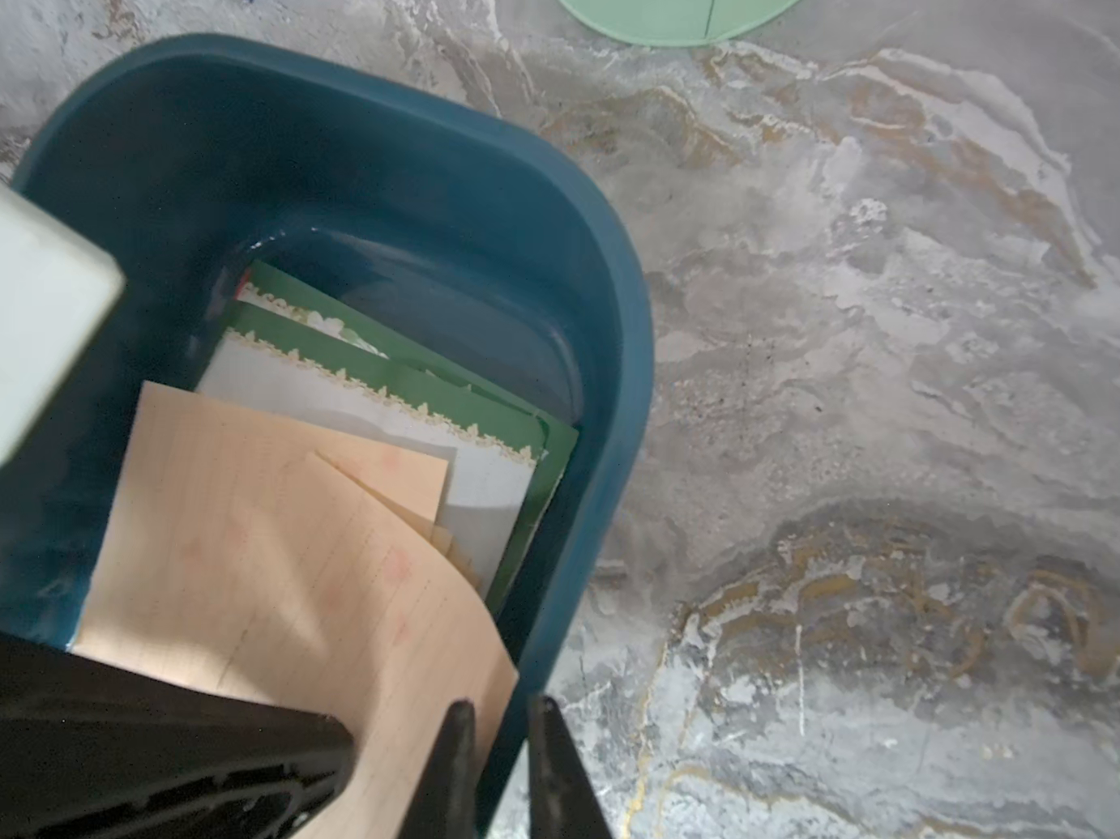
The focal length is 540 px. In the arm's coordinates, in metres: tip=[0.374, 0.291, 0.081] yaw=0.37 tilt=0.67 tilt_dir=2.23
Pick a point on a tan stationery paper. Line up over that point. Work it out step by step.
Tan stationery paper: pixel (265, 589)
Going straight down, the gripper lands at: (519, 716)
Error right in the image ≈ -0.074 m
Error up in the image ≈ 0.017 m
Image right, in the arm's axes = (cos(yaw), sin(yaw)) = (cos(0.37), sin(0.37)) = (0.932, 0.362)
Image up, in the arm's axes = (-sin(yaw), cos(yaw)) = (-0.362, 0.932)
Move = error right * image right + error up * image up = -0.074 * (0.932, 0.362) + 0.017 * (-0.362, 0.932) = (-0.075, -0.011) m
Goal = tip + move = (0.374, 0.291) + (-0.075, -0.011) = (0.299, 0.280) m
Length of the move = sqrt((-0.075)^2 + (-0.011)^2) = 0.076 m
Lined up before moving (within 0.02 m)? 0.076 >= 0.02, so no
